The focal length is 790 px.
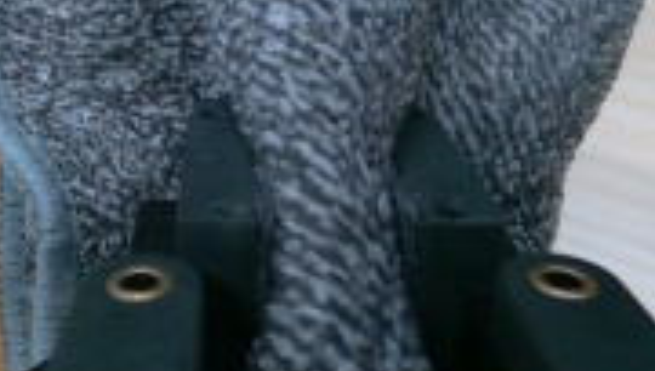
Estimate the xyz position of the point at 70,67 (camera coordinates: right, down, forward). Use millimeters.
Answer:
(-31, -14, 93)

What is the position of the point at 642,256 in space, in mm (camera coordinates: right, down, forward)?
(91, 20, 247)

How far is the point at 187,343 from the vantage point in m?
0.064

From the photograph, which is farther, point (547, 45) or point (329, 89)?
point (547, 45)

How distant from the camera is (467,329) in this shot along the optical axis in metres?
0.082

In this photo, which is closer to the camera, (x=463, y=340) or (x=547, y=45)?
(x=463, y=340)

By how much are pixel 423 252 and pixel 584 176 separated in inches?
7.65

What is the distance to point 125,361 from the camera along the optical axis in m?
0.061

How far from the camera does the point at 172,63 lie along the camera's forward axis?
0.096 m

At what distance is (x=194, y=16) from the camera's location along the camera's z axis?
9.5cm

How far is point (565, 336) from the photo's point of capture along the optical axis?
0.223ft

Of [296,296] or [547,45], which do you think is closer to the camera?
[296,296]

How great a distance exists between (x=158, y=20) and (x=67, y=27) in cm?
1.1

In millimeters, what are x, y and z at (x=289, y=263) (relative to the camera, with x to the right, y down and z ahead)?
(-4, 8, 80)

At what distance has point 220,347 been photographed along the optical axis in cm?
7.7

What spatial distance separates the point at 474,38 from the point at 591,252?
0.482 feet

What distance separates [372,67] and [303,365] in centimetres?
3.3

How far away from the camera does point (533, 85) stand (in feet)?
0.395

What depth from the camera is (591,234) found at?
0.824ft

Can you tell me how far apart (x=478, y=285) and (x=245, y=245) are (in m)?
0.023

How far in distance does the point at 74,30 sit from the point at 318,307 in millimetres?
46
